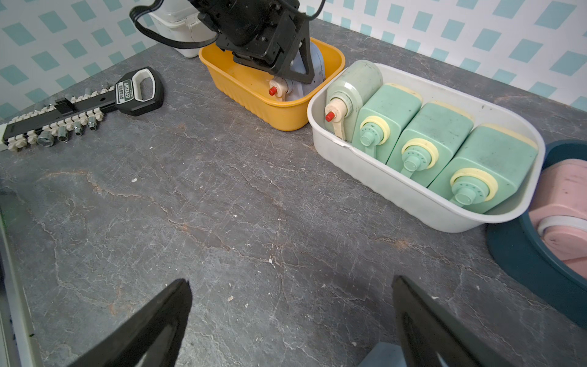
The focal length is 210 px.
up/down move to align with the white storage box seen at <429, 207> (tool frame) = down by 3.5 cm
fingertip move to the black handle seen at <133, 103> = left by 29.3 cm, up by 3.2 cm and forward by 33.3 cm
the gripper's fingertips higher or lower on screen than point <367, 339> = higher
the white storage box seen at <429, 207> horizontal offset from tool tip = right by 14.6 cm
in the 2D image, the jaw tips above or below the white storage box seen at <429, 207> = below
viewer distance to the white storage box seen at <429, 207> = 21.6 cm
